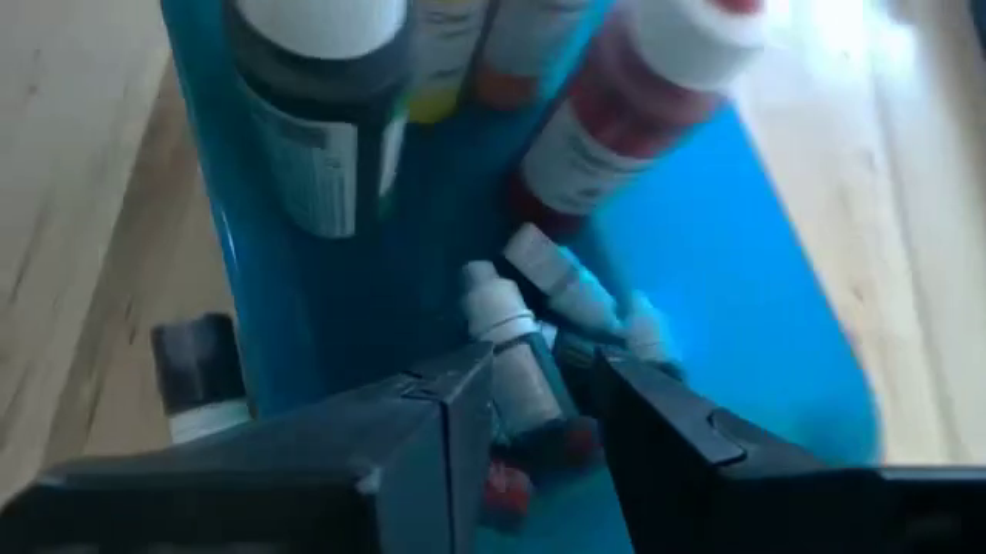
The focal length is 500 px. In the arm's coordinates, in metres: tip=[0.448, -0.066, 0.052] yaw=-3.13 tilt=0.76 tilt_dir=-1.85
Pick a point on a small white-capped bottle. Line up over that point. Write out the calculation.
Small white-capped bottle: pixel (509, 333)
Where the gripper would land: (527, 374)
Gap right in the image: about -0.005 m
Gap up in the image: about 0.010 m
Image right, in the arm's axes = (cos(yaw), sin(yaw)) = (cos(-3.13), sin(-3.13)) = (-1.000, -0.012)
Image up, in the arm's axes = (-sin(yaw), cos(yaw)) = (0.012, -1.000)
Move = gap right * image right + gap up * image up = -0.005 * (-1.000, -0.012) + 0.010 * (0.012, -1.000) = (0.005, -0.010) m
Goal = tip + move = (0.448, -0.066) + (0.005, -0.010) = (0.453, -0.076) m
Distance to move = sqrt(0.005^2 + (-0.010)^2) = 0.011 m
Already lined up (within 0.02 m)? 0.011 < 0.02, so yes
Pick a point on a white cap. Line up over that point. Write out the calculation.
White cap: pixel (324, 22)
Where the gripper would land: (527, 374)
Gap right in the image: about -0.051 m
Gap up in the image: about 0.042 m
Image right, in the arm's axes = (cos(yaw), sin(yaw)) = (cos(-3.13), sin(-3.13)) = (-1.000, -0.012)
Image up, in the arm's axes = (-sin(yaw), cos(yaw)) = (0.012, -1.000)
Move = gap right * image right + gap up * image up = -0.051 * (-1.000, -0.012) + 0.042 * (0.012, -1.000) = (0.052, -0.041) m
Goal = tip + move = (0.448, -0.066) + (0.052, -0.041) = (0.500, -0.107) m
Distance to move = sqrt(0.052^2 + (-0.041)^2) = 0.066 m
Already lined up (within 0.02 m)? 0.066 >= 0.02, so no
